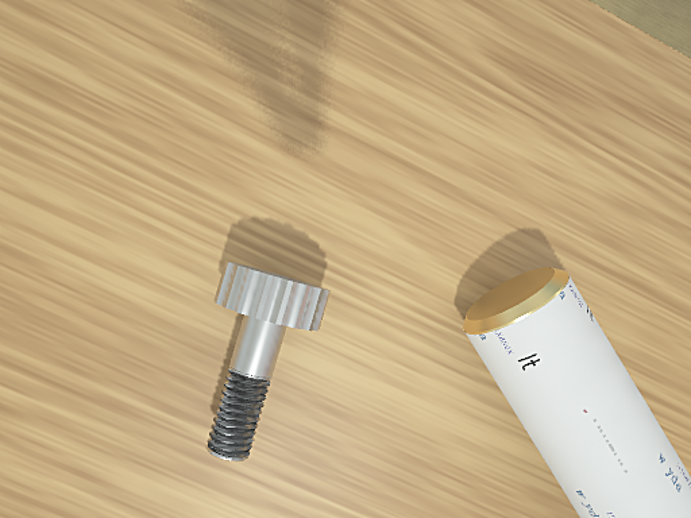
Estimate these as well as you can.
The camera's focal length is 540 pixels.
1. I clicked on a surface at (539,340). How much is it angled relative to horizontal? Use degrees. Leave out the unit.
18
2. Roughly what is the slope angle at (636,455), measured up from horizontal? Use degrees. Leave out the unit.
4
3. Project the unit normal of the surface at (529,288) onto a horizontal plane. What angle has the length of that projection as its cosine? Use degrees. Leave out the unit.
0
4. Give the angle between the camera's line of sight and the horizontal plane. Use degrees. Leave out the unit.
83
